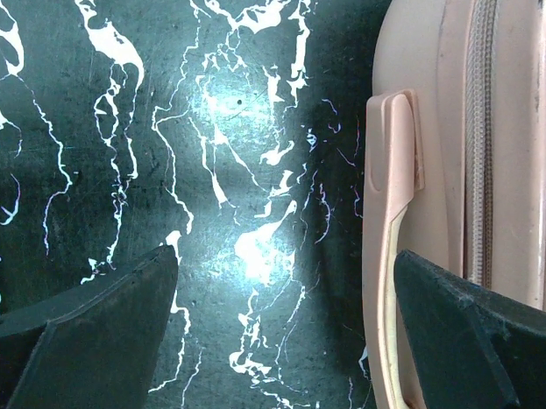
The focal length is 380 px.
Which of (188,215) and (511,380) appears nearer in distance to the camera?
(511,380)

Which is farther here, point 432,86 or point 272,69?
point 272,69

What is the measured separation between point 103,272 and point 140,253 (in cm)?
2.3

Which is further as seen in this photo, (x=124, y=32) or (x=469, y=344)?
(x=124, y=32)

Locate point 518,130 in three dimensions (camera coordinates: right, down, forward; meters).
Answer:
(0.075, -0.023, 0.111)

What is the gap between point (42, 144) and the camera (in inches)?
7.87

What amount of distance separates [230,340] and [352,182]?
132 mm

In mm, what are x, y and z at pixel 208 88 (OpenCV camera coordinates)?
(-36, -65, 215)

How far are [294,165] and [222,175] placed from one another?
0.148ft

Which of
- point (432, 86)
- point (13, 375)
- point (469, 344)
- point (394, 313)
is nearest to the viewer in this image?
point (13, 375)

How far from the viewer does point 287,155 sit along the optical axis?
9.20 inches

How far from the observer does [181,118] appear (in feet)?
0.703

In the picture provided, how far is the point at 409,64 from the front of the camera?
161mm

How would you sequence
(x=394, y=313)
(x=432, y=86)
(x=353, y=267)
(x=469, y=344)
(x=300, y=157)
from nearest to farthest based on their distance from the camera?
1. (x=469, y=344)
2. (x=432, y=86)
3. (x=394, y=313)
4. (x=300, y=157)
5. (x=353, y=267)

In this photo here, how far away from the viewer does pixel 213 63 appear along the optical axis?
0.213 m

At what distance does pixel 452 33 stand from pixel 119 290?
0.448 feet

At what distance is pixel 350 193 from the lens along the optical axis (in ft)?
0.819

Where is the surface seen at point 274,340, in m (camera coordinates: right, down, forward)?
(0.001, 0.093, 0.258)

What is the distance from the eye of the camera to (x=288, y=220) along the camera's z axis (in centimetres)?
24.3

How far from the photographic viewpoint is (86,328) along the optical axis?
86 millimetres

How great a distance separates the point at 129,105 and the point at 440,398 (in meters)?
0.194

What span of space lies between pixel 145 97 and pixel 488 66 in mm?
165

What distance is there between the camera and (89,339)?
8.7 cm
